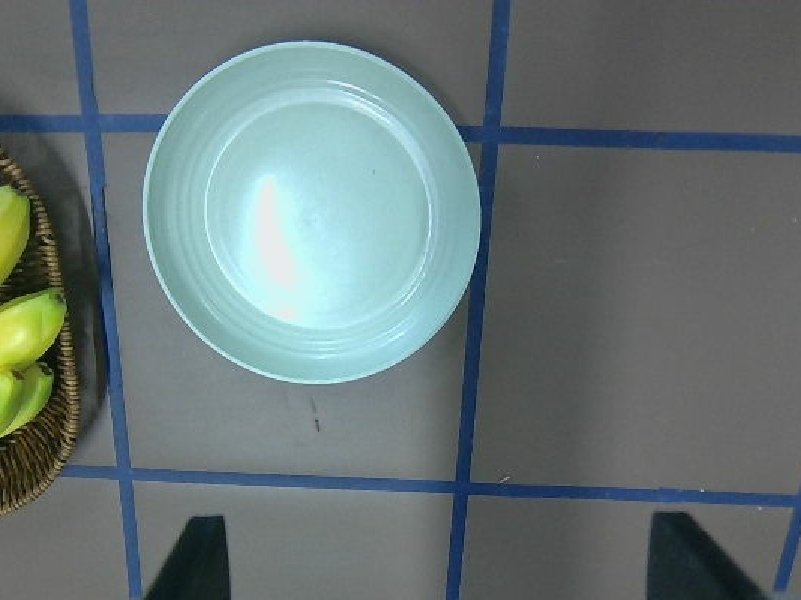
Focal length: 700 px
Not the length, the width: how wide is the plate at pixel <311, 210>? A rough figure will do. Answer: I'd estimate 20 centimetres.
